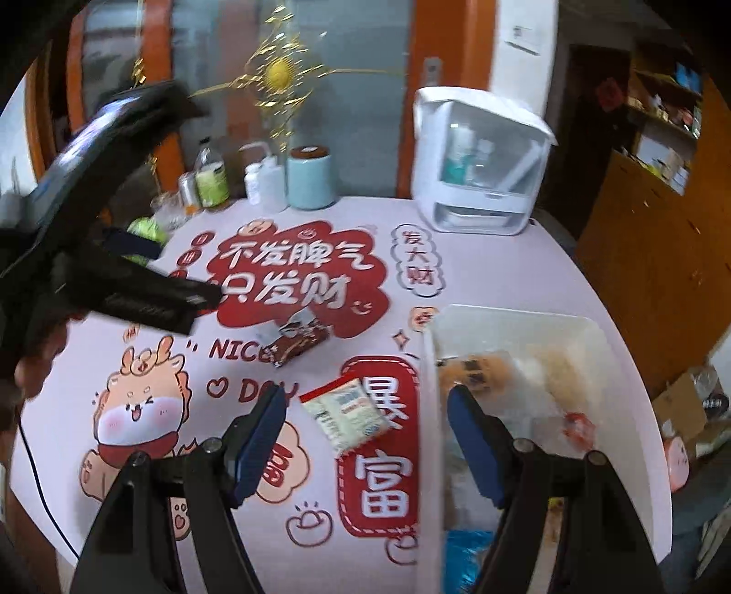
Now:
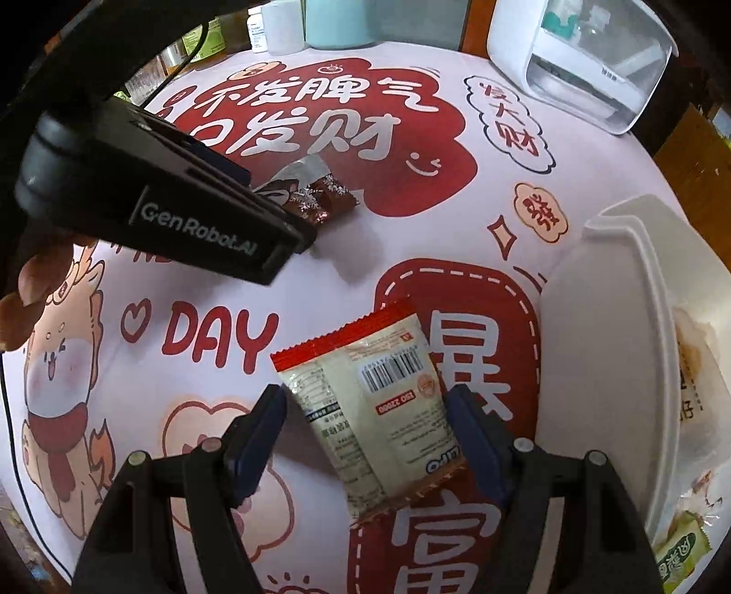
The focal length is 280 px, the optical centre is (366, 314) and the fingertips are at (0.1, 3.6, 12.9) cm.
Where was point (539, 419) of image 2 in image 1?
[420, 416]
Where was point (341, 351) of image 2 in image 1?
[327, 393]
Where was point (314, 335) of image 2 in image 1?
[315, 388]
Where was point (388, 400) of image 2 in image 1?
[347, 408]
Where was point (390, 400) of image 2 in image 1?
[348, 407]
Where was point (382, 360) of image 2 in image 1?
[344, 394]
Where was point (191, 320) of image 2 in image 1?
[254, 386]
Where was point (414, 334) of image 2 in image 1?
[356, 385]
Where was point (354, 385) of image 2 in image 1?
[333, 404]
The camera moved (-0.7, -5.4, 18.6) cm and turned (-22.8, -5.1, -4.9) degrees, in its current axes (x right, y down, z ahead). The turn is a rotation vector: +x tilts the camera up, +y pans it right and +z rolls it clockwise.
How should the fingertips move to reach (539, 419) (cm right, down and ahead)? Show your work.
Same point in image 1: (420, 416)
Lens distortion: large, but it has little effect on this depth
Corrected for the turn = (420, 416) rotated by (22.8, 5.1, 4.9) degrees = (438, 306)
Shift in y = 306 − 419 = -113 px
Pixels from centre = 306 − 314 = -8 px
Depth = (focal length × move down − pixels from centre × move ahead) ÷ shift = (280 × (-5.4) − (-8) × 18.6) ÷ (-113) = (-1512 − (-148.8)) ÷ (-113) = -1363.2 ÷ (-113) = 12.1 cm
Right of the camera ≈ 9.3 cm
Down from the camera ≈ 5.6 cm
Offset = (right, down, depth) − fingertips = (9.3, 5.6, 12.1) − (0.1, 3.6, 12.9) = (9.2, 2.0, -0.8) cm
If I closed now, would that point be between the fingertips? no
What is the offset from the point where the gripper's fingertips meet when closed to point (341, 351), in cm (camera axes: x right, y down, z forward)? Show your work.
Same point in image 1: (327, 393)
Lens distortion: small
Corrected for the turn = (327, 393) rotated by (22.8, 5.1, 4.9) degrees = (352, 277)
Shift in y = 277 − 351 = -74 px
Pixels from centre = 277 − 314 = -37 px
Depth = (focal length × move down − pixels from centre × move ahead) ÷ shift = (280 × (-5.4) − (-37) × 18.6) ÷ (-74) = (-1512 − (-688.2)) ÷ (-74) = -823.8 ÷ (-74) = 11.1 cm
Right of the camera = (x − centre x) × depth ÷ focal length = (341 − 366) × 11.1 ÷ 280 = -1.0 cm
Down from the camera = (y − centre y) × depth ÷ focal length = (351 − 314) × 11.1 ÷ 280 = 1.5 cm
Offset = (right, down, depth) − fingertips = (-1.0, 1.5, 11.1) − (0.1, 3.6, 12.9) = (-1.1, -2.1, -1.8) cm
If I closed now, would that point be between the fingertips? no
